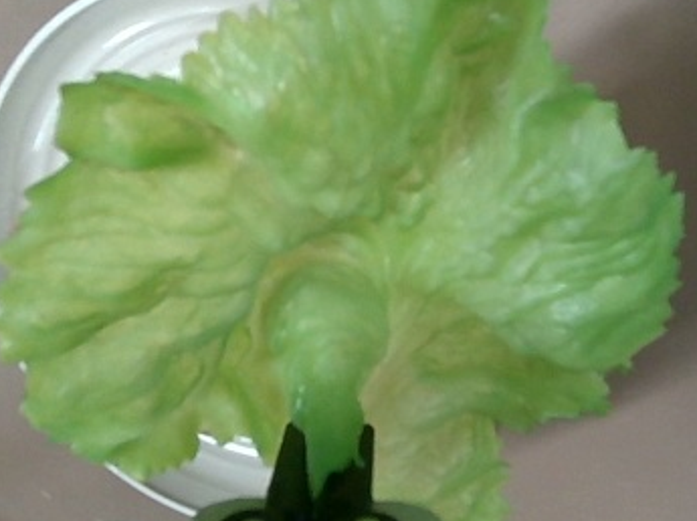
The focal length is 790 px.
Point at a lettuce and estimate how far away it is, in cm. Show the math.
Position in the image: (340, 223)
Endpoints: (51, 437), (616, 114)
Span in the image = √((616 − 51)² + (437 − 114)²) = 651 px
Real span ≈ 13.9 cm
Distance = focal length × real span / span in the image = 790 × 13.9 / 651 = 16.9 cm
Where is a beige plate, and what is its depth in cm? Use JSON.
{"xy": [7, 144], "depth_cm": 28.8}
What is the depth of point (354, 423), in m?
0.159
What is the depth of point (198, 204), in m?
0.160
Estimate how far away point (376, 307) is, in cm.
16.5
